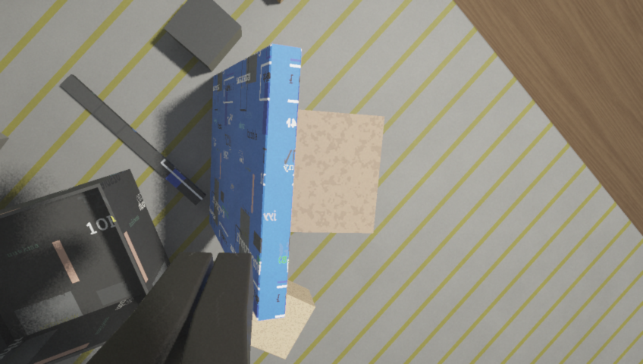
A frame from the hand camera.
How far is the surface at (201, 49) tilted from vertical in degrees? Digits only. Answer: 90
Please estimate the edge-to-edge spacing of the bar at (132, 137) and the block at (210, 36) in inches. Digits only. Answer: 2.4
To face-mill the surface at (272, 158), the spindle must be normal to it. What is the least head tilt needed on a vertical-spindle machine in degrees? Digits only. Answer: 12
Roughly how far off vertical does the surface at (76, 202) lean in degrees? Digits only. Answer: 90
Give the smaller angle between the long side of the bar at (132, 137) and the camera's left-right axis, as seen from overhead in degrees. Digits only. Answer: 46
